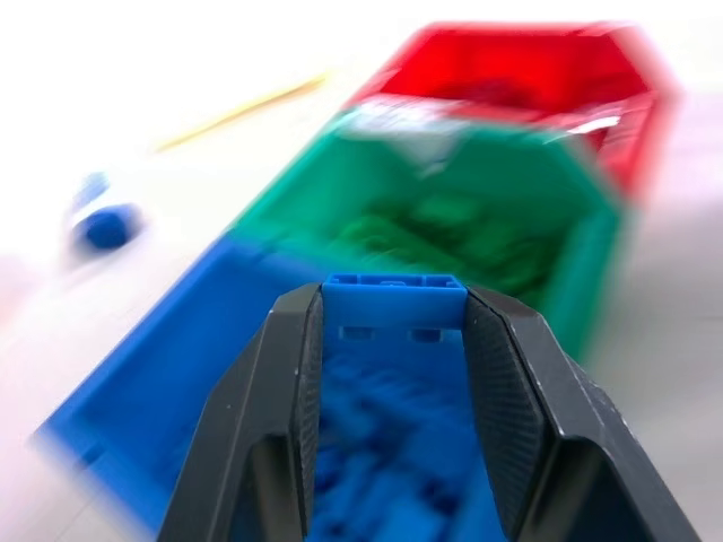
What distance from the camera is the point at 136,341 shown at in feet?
0.618

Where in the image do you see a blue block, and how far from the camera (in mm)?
(392, 296), 95 mm

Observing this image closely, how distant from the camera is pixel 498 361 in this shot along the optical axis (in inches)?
2.81

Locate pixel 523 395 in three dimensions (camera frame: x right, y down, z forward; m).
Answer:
(0.023, 0.017, 0.062)

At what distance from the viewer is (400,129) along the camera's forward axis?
0.256 metres

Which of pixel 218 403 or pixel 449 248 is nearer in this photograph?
pixel 218 403

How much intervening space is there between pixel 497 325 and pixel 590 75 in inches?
11.71

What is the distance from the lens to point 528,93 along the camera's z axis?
1.073 feet

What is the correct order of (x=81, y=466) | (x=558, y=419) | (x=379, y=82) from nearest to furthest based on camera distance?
(x=558, y=419) → (x=81, y=466) → (x=379, y=82)

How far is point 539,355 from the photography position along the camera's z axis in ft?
0.214

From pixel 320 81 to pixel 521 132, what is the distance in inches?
13.43

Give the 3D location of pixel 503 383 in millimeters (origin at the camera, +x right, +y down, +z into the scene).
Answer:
(22, 17, 69)

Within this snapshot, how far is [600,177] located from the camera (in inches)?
8.40

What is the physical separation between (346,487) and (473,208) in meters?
0.167

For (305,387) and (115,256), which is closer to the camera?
(305,387)

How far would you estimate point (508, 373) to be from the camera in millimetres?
67

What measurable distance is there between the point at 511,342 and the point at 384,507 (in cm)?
13.8

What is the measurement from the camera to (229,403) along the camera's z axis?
6.1cm
